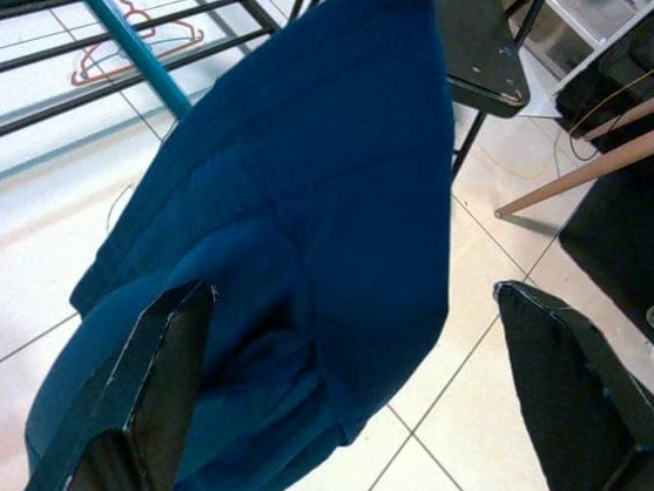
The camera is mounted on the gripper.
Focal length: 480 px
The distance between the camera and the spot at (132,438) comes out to 2.7 inches.
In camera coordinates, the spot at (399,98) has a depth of 3.8 inches.
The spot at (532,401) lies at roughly 3.7 inches from the camera.
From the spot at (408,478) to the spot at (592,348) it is 35.9 inches.
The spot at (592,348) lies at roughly 3.2 inches from the camera.
